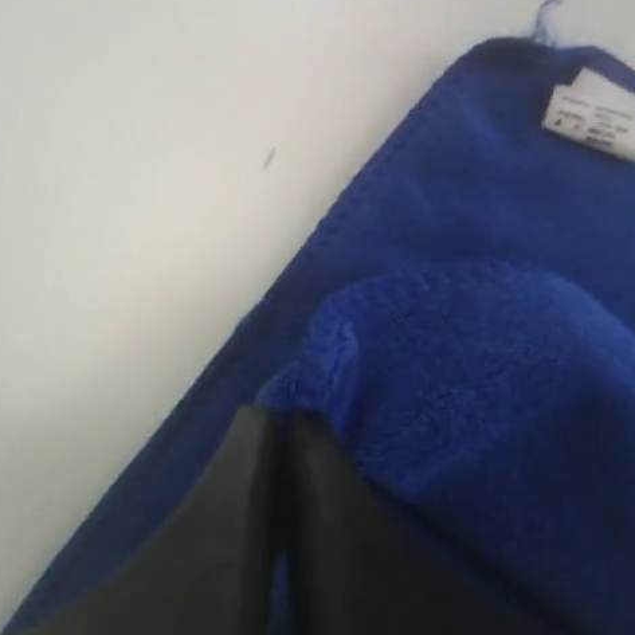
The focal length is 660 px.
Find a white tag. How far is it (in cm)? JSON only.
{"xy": [603, 114], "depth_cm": 18.3}
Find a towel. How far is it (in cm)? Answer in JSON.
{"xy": [496, 380], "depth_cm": 15.9}
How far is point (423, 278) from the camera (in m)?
0.165
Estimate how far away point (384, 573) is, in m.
0.069
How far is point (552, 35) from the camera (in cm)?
19.0
